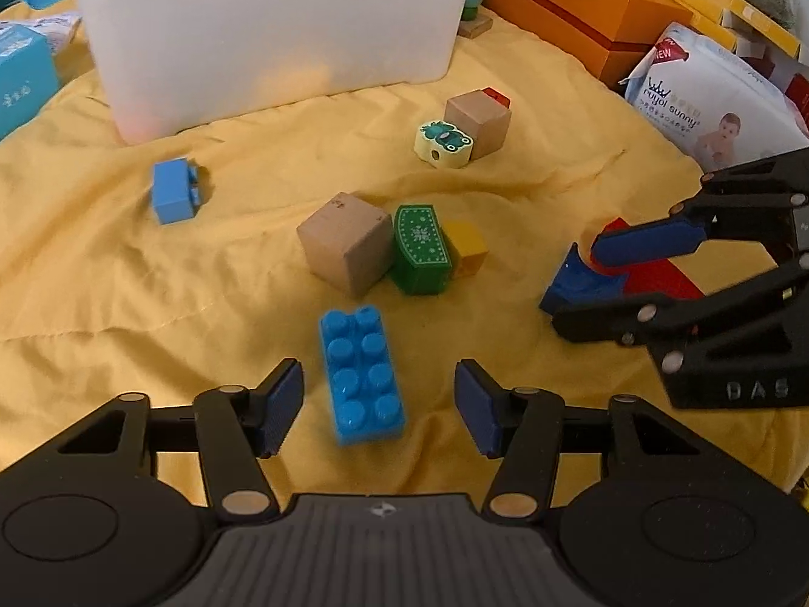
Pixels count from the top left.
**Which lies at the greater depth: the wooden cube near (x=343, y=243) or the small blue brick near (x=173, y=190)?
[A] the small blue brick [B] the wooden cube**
A

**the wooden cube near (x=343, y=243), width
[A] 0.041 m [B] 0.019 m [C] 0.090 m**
A

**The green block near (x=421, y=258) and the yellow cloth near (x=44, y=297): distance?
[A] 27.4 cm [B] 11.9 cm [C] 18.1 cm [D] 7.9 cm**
C

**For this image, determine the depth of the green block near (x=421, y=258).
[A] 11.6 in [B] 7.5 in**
B

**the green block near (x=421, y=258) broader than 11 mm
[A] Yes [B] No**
A

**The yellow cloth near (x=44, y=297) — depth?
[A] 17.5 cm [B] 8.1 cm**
A

